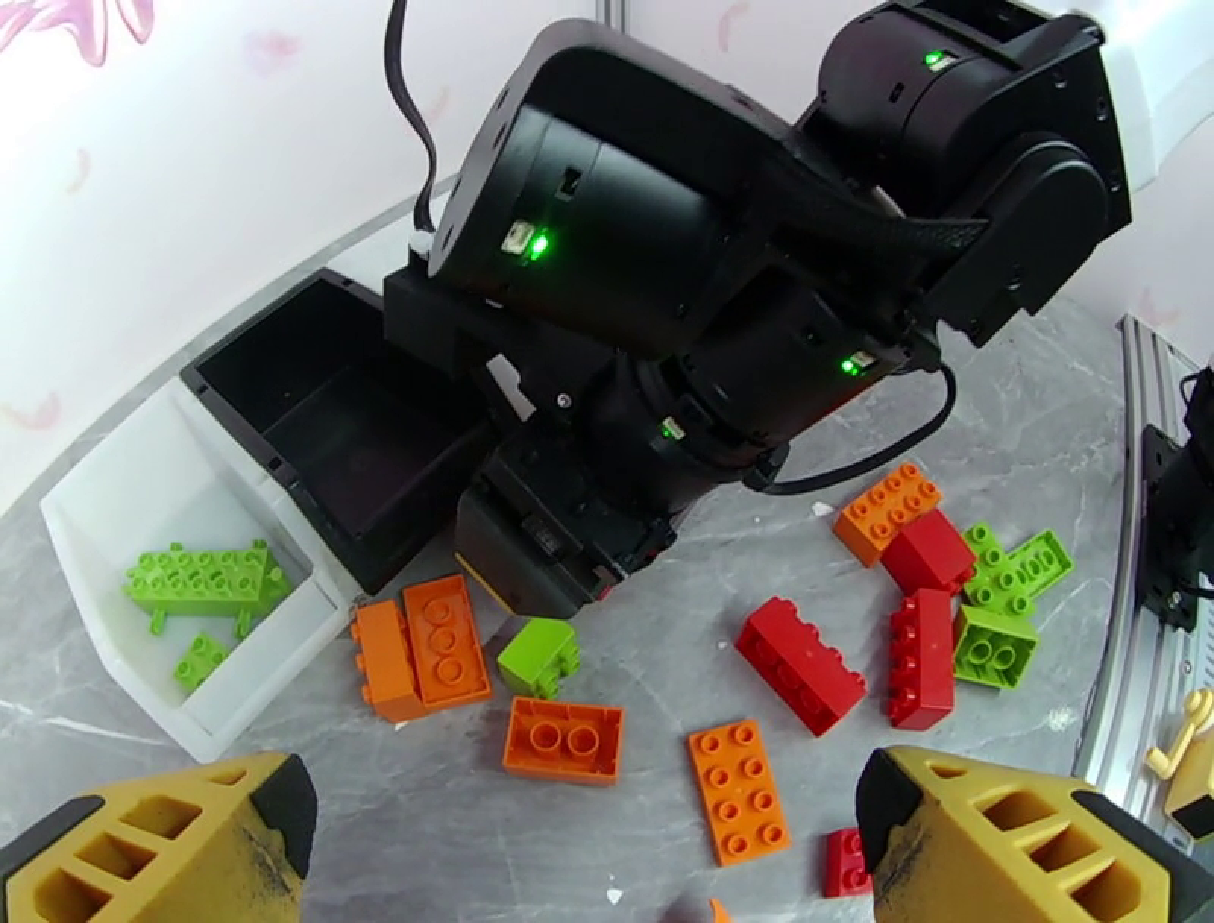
1. Which of the two, the orange lego at (744,809) or the orange brick at (874,516), is further from the camera?
orange brick
2. To grasp the green brick at (540,655), what opening width is needed, in cm? Number only.
2.7
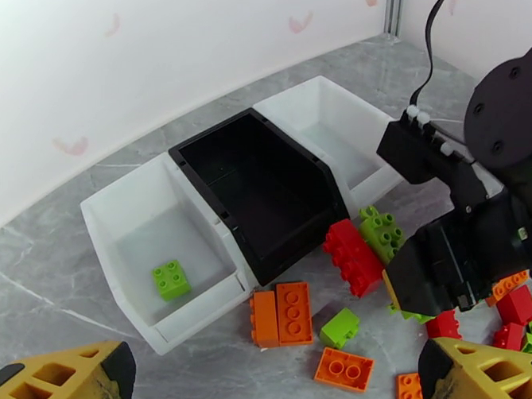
3. Which of the two, the small orange brick at (264,333) or the green brick at (169,277), is further from the camera?
green brick
4. To grasp the small orange brick at (264,333), what opening width is needed, in cm? Number only.
2.4
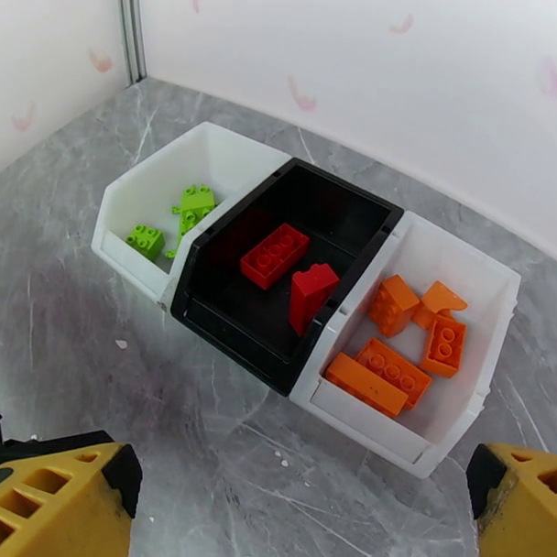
5. To grasp the red lego at (272,257), what opening width is needed, in cm? Number only.
3.8
